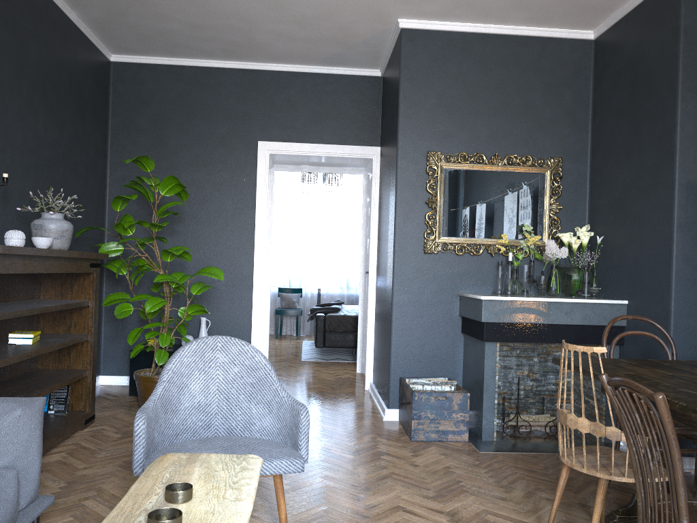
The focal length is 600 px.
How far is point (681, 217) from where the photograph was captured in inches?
140

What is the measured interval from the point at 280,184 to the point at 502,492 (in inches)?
304

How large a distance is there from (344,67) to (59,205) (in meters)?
2.94

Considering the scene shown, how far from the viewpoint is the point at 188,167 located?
556cm

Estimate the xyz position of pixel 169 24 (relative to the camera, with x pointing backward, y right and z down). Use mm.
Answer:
(-4761, -1410, -1942)

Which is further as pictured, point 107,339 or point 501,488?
point 107,339

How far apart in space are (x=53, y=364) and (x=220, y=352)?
2.20m

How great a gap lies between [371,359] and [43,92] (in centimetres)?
344

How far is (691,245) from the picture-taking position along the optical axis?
11.7ft

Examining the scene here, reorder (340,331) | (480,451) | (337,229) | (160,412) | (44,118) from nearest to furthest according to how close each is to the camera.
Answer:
1. (160,412)
2. (480,451)
3. (44,118)
4. (340,331)
5. (337,229)

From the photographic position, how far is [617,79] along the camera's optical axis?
4278mm

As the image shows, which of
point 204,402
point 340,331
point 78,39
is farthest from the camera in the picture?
point 340,331

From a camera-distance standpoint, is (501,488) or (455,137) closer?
(501,488)

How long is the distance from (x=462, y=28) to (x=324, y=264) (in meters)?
6.02

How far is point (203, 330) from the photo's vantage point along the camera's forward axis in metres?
5.30

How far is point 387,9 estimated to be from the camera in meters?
4.35

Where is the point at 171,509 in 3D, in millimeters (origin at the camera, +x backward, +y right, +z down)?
(-1306, -384, 516)

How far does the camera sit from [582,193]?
4642mm

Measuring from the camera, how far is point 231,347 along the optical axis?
100 inches

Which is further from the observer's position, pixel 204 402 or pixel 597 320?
pixel 597 320

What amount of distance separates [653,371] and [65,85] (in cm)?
435

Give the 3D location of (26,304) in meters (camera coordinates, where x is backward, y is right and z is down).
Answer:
(-3.53, -1.88, 0.20)

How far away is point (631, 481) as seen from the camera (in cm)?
223
